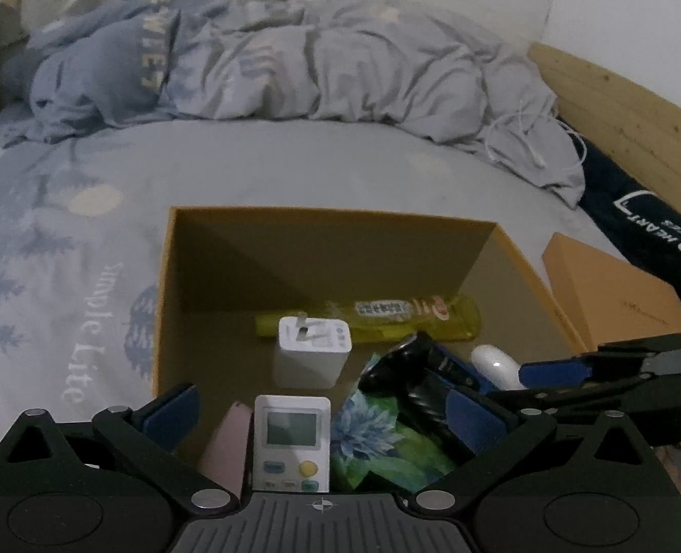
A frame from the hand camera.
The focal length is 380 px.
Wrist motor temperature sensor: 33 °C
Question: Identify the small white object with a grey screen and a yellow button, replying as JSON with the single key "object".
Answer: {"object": "remote control"}

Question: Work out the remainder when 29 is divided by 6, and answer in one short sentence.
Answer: The remainder is 5.

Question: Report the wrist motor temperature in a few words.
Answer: 33 °C

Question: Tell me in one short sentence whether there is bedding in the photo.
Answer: Yes, there is bedding in the photo.

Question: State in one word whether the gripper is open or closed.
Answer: Open

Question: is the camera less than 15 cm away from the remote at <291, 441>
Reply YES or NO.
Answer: NO.

